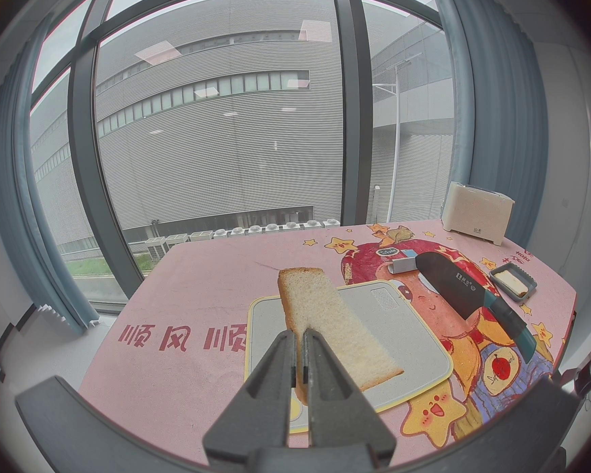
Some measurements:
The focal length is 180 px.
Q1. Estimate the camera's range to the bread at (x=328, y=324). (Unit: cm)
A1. 8.8 centimetres

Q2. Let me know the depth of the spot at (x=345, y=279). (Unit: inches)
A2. 13.0 inches

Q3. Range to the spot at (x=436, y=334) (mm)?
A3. 196 millimetres

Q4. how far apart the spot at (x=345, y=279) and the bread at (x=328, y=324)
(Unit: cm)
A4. 25.7 centimetres

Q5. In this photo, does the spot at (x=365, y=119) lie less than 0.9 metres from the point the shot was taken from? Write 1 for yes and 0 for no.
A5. 1

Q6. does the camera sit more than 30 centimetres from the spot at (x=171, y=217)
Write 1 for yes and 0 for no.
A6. 1

